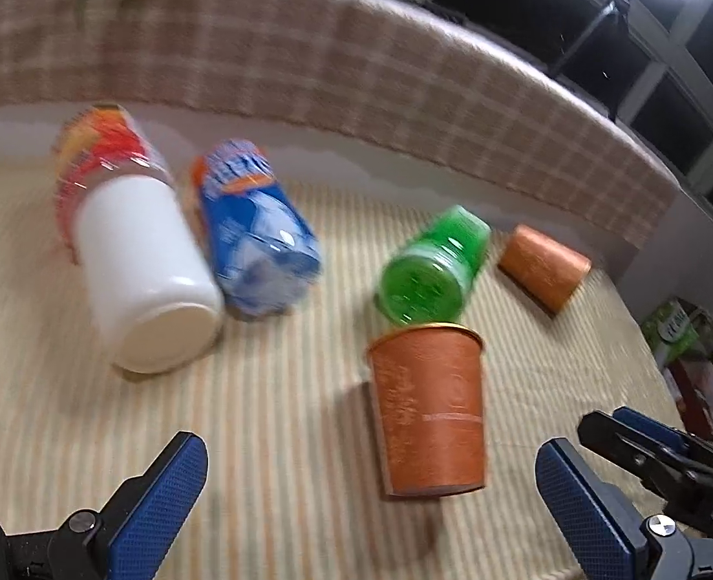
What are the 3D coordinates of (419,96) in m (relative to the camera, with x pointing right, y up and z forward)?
(0.057, 0.180, 0.335)

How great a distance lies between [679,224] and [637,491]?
490mm

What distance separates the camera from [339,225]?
36.3cm

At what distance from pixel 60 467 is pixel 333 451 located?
15.6 centimetres

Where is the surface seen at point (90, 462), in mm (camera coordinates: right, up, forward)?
(-139, -85, 158)

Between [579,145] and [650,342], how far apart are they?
608mm

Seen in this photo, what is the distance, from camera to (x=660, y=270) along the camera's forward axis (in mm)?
613

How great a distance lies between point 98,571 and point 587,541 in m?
0.107

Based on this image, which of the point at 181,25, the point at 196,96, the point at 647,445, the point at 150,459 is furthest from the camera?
the point at 196,96

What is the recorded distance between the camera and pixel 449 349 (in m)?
0.205

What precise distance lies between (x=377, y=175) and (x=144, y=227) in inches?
10.28

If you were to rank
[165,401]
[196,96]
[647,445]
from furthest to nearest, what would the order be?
[196,96], [165,401], [647,445]

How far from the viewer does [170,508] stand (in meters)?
0.081

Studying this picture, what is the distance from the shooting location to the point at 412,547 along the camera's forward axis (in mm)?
186

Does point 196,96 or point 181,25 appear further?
point 196,96

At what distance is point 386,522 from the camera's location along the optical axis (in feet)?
0.635

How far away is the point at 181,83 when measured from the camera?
0.946 feet

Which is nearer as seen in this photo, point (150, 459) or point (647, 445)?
point (647, 445)

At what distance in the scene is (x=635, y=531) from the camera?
56 millimetres

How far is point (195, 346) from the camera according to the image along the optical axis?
0.212 m

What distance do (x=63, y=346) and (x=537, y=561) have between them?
332 millimetres

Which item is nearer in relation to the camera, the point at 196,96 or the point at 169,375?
the point at 169,375

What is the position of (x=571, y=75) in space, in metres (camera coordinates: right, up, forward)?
(0.725, 0.757, 1.083)
